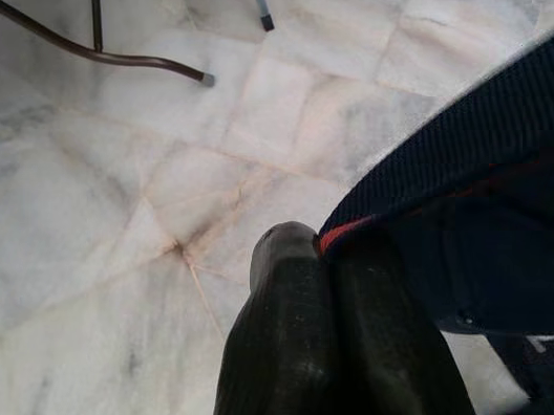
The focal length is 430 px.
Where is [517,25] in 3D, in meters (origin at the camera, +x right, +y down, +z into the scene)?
(0.494, -0.374, 0.851)

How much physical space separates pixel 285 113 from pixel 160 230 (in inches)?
12.89

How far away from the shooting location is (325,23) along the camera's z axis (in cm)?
90.9

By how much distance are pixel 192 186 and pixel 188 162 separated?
0.05m

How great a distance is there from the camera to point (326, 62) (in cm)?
87.1

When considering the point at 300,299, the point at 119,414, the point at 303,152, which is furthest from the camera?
the point at 303,152

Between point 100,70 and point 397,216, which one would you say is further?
point 100,70

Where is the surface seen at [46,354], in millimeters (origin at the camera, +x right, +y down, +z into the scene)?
(-380, 244, 706)

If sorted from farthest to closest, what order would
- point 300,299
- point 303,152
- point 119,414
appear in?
point 303,152 > point 119,414 > point 300,299

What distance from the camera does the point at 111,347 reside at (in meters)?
0.70

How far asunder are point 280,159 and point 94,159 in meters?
0.37

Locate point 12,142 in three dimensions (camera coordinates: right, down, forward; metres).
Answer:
(-0.542, -0.134, 0.883)

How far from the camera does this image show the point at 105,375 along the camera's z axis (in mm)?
680

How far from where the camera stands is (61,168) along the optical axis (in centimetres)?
84.7

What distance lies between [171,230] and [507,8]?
0.82 m

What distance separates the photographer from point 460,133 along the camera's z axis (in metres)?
0.07

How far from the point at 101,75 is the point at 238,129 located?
1.113 ft

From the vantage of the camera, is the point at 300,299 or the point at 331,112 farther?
the point at 331,112

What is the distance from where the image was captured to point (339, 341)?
61mm

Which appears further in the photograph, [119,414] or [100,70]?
[100,70]

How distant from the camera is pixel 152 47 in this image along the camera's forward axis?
3.074ft

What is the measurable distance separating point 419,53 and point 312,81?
0.23 metres

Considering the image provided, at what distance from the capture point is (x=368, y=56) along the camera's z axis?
2.839 feet
